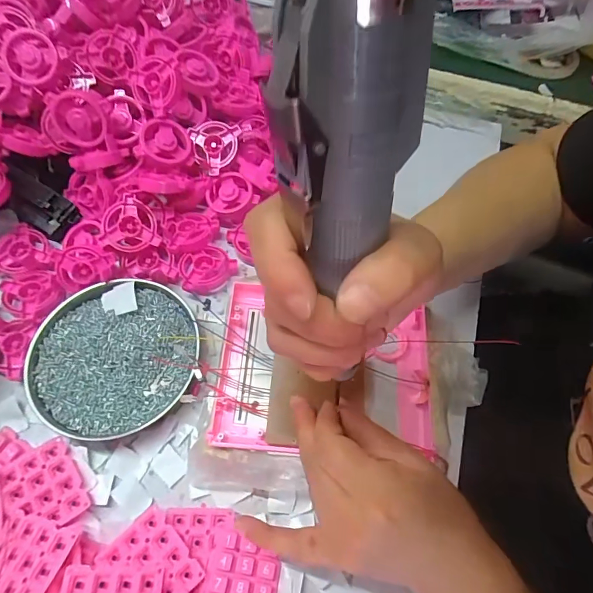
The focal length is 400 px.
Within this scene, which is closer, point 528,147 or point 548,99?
point 528,147

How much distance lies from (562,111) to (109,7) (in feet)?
1.71

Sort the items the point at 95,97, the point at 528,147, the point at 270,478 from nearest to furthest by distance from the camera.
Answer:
the point at 270,478 → the point at 528,147 → the point at 95,97

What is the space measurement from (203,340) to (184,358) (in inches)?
0.92

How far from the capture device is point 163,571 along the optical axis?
0.28m

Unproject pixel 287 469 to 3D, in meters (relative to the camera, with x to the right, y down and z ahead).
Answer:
(-0.007, 0.125, 0.291)

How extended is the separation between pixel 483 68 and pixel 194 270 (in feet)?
1.57

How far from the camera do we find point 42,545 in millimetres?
267

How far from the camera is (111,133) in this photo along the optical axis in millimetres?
389

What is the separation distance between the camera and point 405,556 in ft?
0.72

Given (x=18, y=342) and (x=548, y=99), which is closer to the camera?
(x=18, y=342)

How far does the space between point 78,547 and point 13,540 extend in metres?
0.04

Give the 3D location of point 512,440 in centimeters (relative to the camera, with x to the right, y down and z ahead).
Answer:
(26.4, 17.6, 49.4)

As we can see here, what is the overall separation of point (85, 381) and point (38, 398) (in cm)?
3.5

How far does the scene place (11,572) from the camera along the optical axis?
25.9cm

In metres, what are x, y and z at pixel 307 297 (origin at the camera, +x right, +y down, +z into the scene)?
(0.004, 0.000, 0.147)

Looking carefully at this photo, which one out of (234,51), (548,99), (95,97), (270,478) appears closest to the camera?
(270,478)

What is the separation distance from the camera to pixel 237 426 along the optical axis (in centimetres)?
30.5

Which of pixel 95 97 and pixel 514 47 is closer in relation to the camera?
pixel 95 97

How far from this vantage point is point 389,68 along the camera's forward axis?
10.9 centimetres

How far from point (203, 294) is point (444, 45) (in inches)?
18.51

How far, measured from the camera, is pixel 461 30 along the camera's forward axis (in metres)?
0.54

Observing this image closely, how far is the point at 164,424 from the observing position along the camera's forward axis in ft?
1.09
